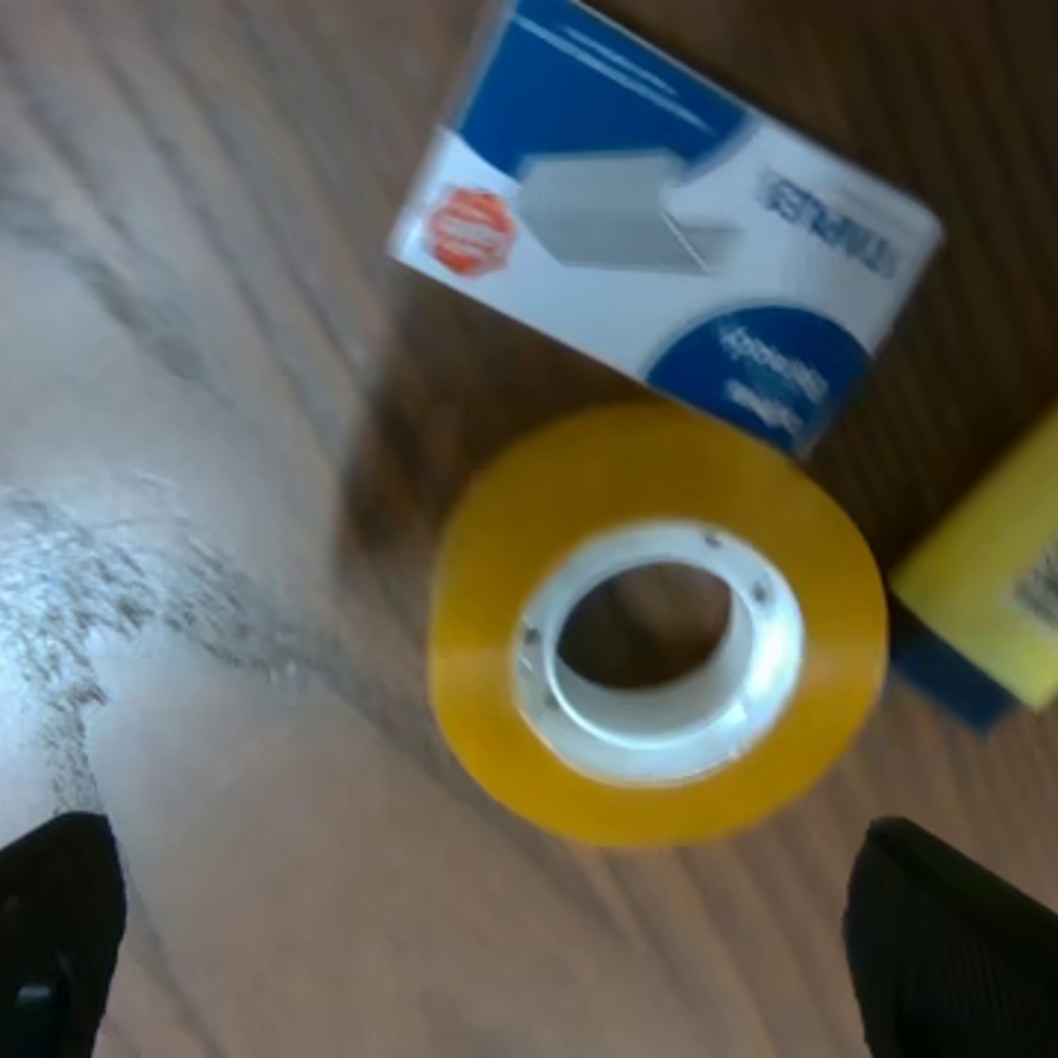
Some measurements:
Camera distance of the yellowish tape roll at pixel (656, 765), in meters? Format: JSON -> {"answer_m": 0.119}
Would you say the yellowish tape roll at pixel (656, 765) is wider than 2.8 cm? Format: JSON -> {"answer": true}
